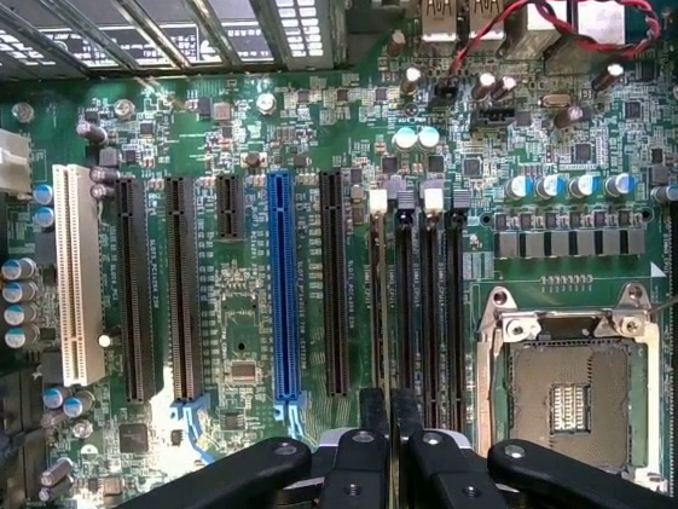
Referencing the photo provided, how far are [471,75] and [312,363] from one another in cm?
13.6

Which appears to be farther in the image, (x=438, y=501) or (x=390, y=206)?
(x=390, y=206)

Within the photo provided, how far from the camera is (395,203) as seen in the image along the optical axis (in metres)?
0.19

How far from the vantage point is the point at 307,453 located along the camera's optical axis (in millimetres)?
100

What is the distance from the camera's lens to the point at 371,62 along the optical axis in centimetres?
19.7

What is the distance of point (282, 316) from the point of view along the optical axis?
0.19 meters

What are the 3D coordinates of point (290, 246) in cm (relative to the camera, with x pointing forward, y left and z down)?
(19.3, 1.9, -0.3)

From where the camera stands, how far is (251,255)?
199 millimetres

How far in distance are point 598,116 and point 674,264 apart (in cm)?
6.9

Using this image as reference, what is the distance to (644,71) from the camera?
7.64 inches

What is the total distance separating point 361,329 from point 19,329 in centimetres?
13.9

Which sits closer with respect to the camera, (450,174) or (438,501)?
(438,501)

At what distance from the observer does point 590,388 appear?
0.19 metres

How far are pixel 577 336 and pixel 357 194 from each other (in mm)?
109

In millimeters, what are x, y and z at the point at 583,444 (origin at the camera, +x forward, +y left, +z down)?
(193, -102, 80)

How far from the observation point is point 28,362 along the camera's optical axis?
199 millimetres

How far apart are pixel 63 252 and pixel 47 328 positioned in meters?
0.04

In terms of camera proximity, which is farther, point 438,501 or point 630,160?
point 630,160

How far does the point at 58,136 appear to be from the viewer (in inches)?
7.86

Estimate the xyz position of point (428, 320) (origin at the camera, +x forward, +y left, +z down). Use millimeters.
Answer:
(194, -37, 27)

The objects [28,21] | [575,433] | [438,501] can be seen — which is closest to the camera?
[438,501]

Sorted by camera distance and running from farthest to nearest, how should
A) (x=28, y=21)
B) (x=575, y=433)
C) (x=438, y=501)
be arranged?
1. (x=575, y=433)
2. (x=28, y=21)
3. (x=438, y=501)

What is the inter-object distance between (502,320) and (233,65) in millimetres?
150
